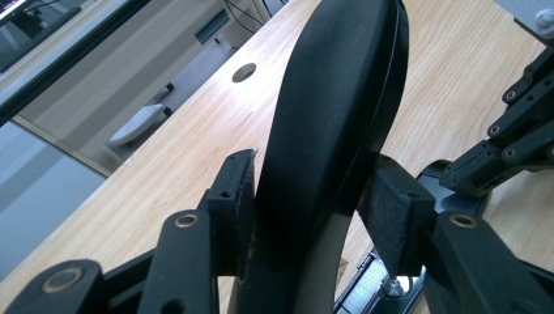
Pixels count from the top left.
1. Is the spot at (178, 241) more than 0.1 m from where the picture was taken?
nope
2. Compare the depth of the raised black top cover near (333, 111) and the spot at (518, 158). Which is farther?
the spot at (518, 158)
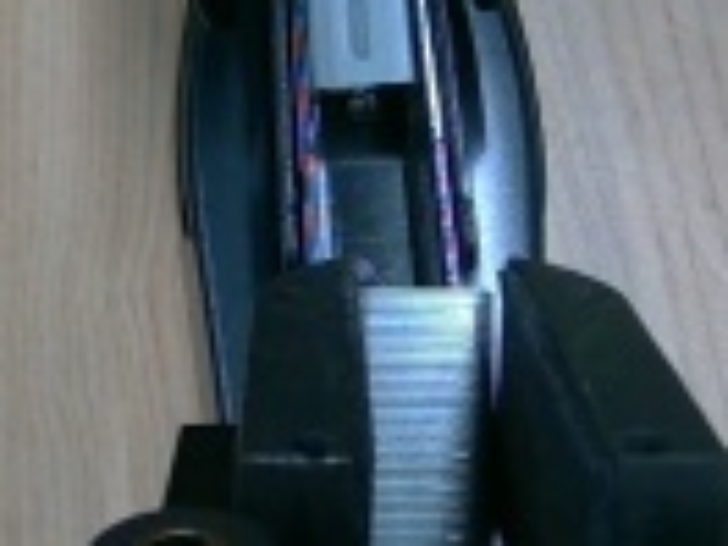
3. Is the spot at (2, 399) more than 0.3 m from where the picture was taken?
nope
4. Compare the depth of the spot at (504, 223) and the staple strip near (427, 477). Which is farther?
the spot at (504, 223)
